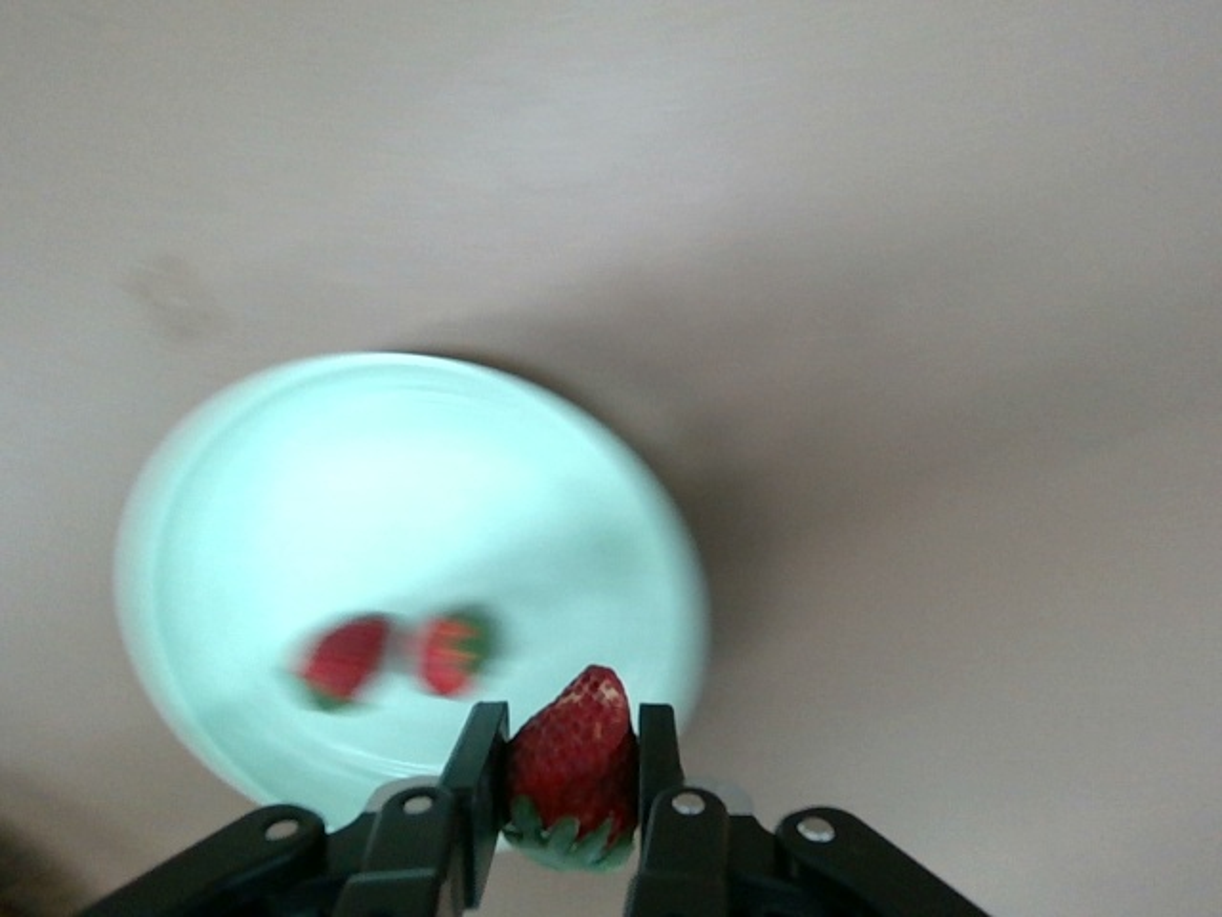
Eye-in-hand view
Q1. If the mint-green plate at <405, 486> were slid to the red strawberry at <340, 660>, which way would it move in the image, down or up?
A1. Down.

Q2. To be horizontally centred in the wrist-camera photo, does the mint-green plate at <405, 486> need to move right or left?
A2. Right.

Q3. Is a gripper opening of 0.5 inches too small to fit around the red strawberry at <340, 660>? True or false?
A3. True.

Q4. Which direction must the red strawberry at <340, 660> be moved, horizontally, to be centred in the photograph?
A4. Right.

